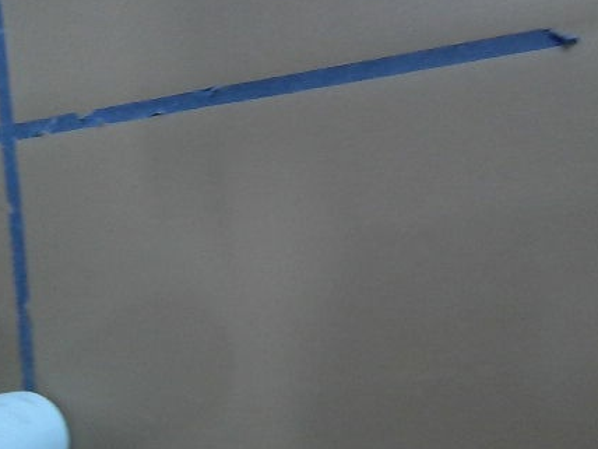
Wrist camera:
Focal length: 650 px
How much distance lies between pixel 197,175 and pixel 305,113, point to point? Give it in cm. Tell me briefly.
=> The 3D distance between pixel 197,175 and pixel 305,113 comes to 6.9 centimetres.
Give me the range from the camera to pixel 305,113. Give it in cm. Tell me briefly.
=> Pixel 305,113 has a depth from the camera of 34.2 centimetres.
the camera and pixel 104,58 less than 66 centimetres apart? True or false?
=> True.
